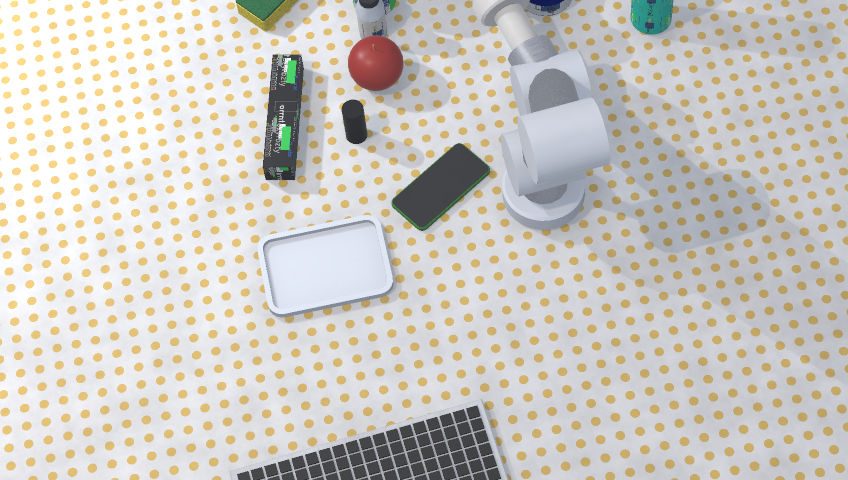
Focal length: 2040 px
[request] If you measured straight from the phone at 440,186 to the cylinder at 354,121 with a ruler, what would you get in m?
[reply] approx. 0.16 m
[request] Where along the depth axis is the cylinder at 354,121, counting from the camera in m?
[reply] approx. 2.96 m
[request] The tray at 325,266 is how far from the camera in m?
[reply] approx. 2.92 m
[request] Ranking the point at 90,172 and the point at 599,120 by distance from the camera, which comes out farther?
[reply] the point at 90,172
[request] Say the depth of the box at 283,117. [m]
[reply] approx. 3.00 m
